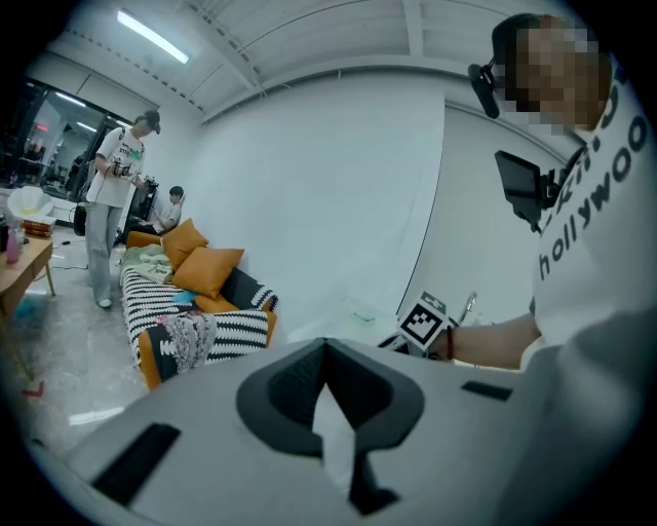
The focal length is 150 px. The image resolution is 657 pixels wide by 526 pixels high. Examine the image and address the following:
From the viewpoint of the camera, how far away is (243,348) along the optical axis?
595 millimetres

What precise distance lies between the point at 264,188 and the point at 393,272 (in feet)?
3.426

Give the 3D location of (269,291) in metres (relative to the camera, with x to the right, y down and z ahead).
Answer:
(-0.337, 0.171, 0.886)

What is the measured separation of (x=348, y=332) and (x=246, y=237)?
97.0 centimetres

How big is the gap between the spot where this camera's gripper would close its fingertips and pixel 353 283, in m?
0.650

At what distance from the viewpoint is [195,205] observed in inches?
58.06

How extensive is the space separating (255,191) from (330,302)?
3.265ft

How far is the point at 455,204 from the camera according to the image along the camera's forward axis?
0.748m

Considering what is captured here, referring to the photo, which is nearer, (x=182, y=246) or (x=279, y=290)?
(x=279, y=290)

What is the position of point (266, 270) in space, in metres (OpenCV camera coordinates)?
(-0.380, 0.051, 0.949)

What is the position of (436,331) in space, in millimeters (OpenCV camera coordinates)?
(175, 109, 203)

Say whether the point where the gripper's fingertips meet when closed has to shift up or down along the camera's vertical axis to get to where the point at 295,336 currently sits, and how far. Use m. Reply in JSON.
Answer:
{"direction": "down", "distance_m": 0.090}

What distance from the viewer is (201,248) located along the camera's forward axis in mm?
1027

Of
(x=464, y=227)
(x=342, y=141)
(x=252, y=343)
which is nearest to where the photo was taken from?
(x=252, y=343)

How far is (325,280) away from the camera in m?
0.799

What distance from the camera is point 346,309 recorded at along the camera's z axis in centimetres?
61.1

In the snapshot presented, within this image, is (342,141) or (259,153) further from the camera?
(259,153)

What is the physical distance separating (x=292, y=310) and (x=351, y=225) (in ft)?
1.891

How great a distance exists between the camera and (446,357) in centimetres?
20.7

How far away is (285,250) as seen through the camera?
2.981ft

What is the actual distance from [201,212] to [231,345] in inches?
61.44

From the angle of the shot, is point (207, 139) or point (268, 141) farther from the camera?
point (207, 139)

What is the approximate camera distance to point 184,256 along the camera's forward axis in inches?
39.93

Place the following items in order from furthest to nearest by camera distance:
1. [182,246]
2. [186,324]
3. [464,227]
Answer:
[182,246]
[464,227]
[186,324]

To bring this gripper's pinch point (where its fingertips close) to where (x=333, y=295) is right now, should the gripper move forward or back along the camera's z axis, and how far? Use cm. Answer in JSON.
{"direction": "forward", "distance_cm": 66.7}

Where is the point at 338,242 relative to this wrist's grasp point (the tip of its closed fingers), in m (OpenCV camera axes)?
(0.055, -0.156, 0.685)

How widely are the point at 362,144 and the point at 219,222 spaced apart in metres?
1.311
